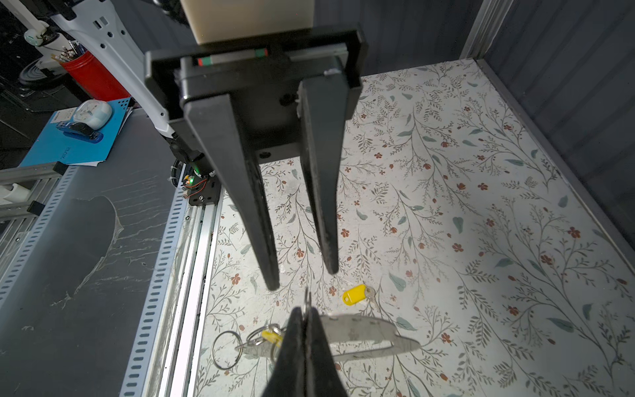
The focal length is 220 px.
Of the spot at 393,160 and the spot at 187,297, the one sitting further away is the spot at 393,160.
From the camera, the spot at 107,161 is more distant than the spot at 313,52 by 53.8cm.
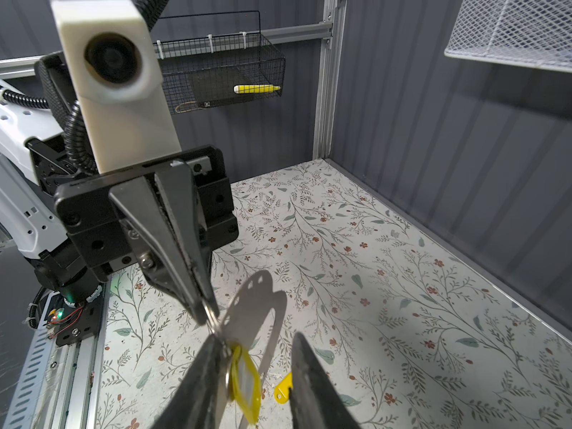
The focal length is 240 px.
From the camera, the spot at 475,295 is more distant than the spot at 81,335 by 10.1cm.
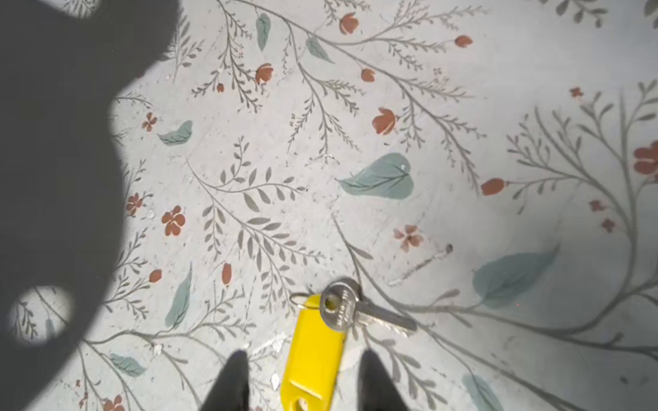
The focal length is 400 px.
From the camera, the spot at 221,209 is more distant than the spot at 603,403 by 7.3cm.
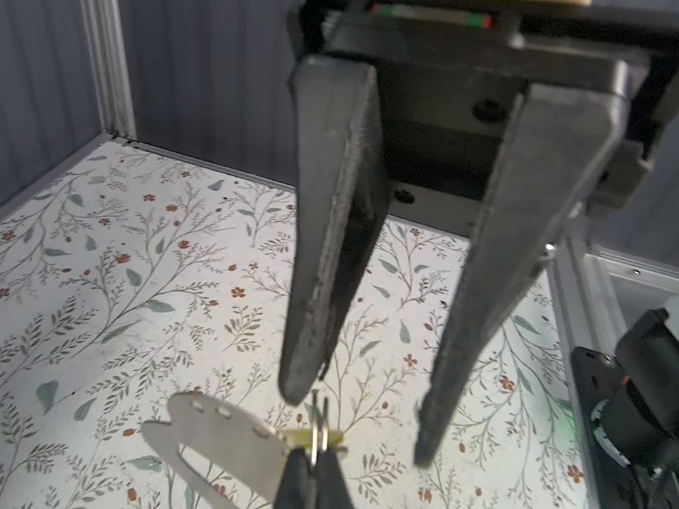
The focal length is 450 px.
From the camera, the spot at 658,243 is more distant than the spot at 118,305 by 19.8cm.
